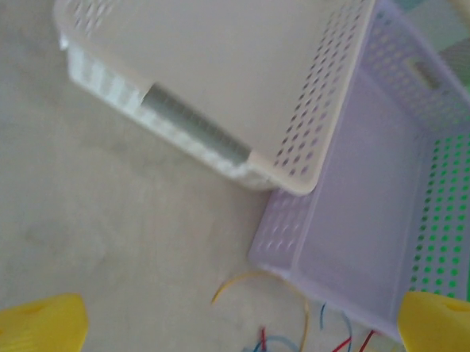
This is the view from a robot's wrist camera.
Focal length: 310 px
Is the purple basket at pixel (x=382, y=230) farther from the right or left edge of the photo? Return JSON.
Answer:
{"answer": "left"}
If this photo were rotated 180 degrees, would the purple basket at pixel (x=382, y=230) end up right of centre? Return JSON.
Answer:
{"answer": "no"}
